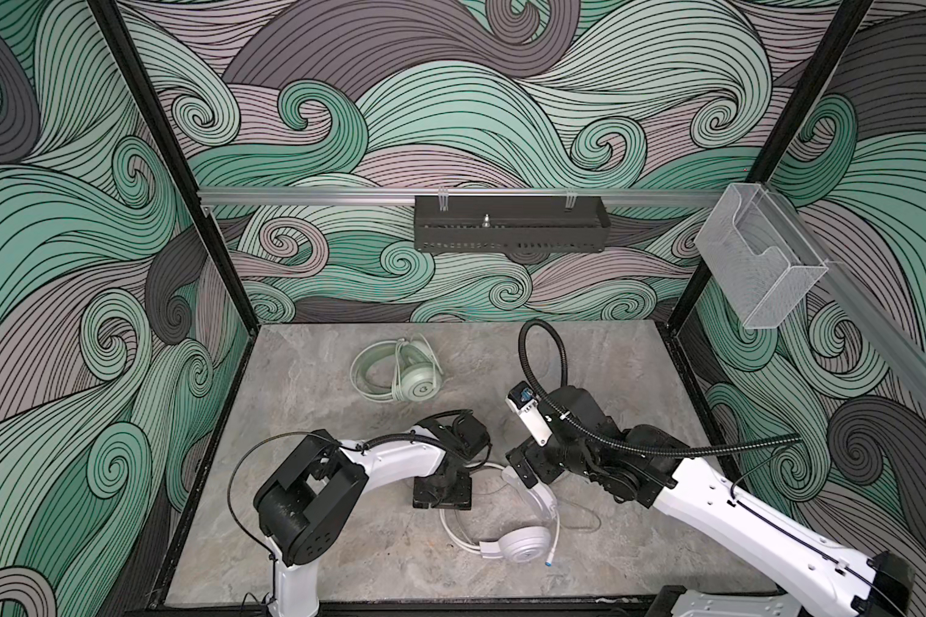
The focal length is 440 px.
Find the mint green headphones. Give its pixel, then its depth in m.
(401, 370), 1.036 m
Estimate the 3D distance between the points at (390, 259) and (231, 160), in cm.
40.8
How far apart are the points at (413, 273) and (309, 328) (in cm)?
34.1
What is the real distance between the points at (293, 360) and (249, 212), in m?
0.374
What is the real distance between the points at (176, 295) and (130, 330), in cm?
15.8
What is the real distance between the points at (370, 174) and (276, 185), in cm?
21.0
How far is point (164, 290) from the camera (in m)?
0.900
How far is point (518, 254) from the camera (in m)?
1.134
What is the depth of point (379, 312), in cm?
125.6
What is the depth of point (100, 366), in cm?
73.3
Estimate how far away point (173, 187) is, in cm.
93.7
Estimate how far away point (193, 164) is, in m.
0.942
